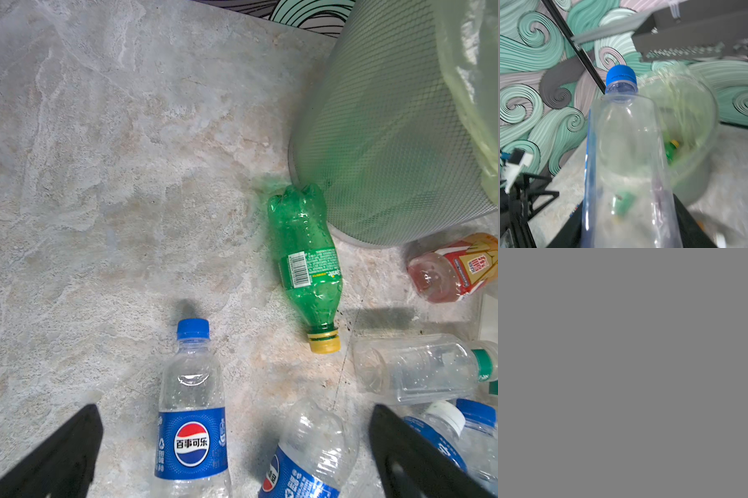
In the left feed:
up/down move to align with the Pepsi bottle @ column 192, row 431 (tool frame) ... 11.8 centimeters down
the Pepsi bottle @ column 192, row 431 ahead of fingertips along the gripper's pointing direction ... 7.4 centimeters
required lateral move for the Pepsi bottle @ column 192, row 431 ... left
